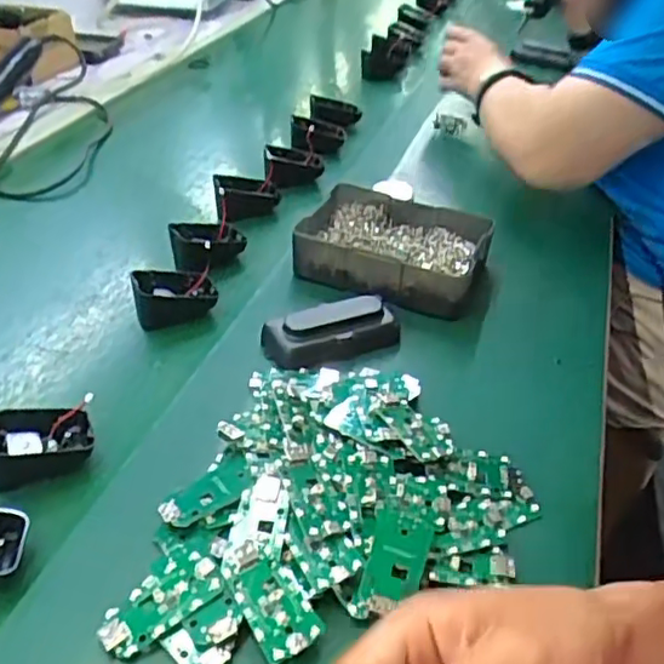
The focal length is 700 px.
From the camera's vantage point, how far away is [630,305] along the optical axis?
2.622 ft

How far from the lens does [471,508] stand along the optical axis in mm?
431

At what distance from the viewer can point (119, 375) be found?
0.539 meters

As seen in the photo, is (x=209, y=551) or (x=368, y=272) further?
(x=368, y=272)

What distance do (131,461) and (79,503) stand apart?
1.62 inches

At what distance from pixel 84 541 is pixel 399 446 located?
20.0cm

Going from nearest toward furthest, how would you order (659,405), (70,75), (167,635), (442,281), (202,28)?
(167,635)
(442,281)
(659,405)
(70,75)
(202,28)

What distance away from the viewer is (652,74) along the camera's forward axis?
0.677 metres

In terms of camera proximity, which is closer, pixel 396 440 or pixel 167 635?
pixel 167 635

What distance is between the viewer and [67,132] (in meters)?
1.012

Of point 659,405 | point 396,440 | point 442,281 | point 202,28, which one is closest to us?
point 396,440

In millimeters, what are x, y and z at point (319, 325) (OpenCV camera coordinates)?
(-10, -5, 540)

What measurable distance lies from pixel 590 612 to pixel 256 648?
0.166m

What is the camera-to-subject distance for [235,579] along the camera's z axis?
0.373 metres

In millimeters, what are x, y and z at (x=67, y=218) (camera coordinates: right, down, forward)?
(-280, -120, 739)

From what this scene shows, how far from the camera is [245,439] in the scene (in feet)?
1.474

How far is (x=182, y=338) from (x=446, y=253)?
0.247 meters

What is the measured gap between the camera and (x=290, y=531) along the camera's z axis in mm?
396

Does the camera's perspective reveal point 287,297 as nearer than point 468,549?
No

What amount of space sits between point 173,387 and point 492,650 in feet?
1.095

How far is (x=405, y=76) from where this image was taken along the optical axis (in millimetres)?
1200

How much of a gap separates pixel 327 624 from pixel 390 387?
0.599 ft

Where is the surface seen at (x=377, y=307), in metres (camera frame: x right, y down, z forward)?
(0.036, -0.020, 0.561)
